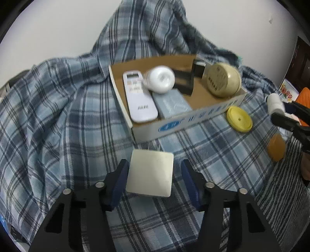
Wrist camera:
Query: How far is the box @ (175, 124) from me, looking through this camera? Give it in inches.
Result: 5.9 in.
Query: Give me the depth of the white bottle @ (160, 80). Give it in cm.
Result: 15.4 cm.
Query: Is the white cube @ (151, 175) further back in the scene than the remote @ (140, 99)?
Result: No.
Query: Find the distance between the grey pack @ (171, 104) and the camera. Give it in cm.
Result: 17.1 cm.
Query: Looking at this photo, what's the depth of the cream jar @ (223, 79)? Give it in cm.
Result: 18.1 cm.
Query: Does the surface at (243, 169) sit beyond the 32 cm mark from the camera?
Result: No.
